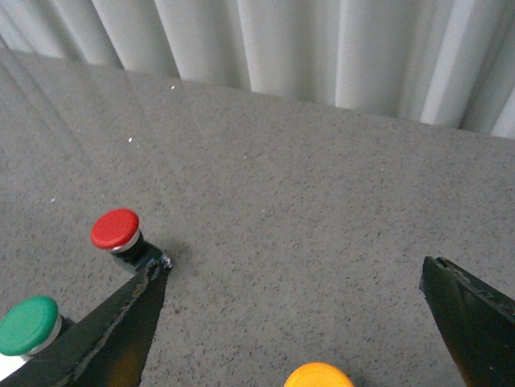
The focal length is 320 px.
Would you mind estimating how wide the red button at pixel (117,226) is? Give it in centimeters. Maybe 3.7 cm.
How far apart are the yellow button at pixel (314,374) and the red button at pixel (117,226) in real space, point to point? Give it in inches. My estimate is 6.9 in.
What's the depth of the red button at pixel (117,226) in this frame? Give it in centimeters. Somewhere near 24.6 cm.
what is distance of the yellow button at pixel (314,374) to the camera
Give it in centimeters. 16.5 cm from the camera.
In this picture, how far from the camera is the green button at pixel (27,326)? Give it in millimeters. 199 mm or so.
